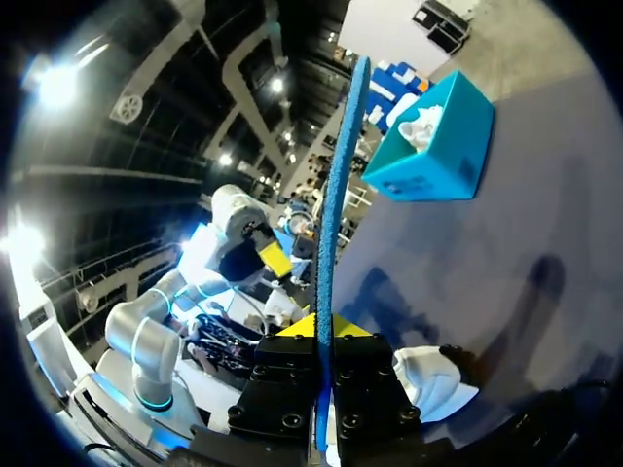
Prompt: Taking 0.2 m as the threshold, is the insole located at x=336, y=195 beyond it from the camera?
Options: Yes | No
Response: No

Prompt: What depth does the camera see the spot at pixel x=229, y=253 at?
Options: 0.16 m | 0.30 m
Response: 0.30 m

Prompt: Less than 0.2 m from the camera: is that where the spot at pixel x=325, y=256 is?
Options: Yes | No
Response: Yes

Prompt: please estimate depth for the spot at pixel x=172, y=109
Options: 1.27 m | 3.05 m | 0.82 m | 1.97 m
Response: 3.05 m

Prompt: Find the distance between the spot at pixel x=348, y=226 and the camera.
Options: 15.40 m | 7.26 m | 3.42 m
Response: 3.42 m

Prompt: distance from camera to the spot at pixel x=224, y=116?
Options: 7.25 m | 4.70 m
Response: 4.70 m

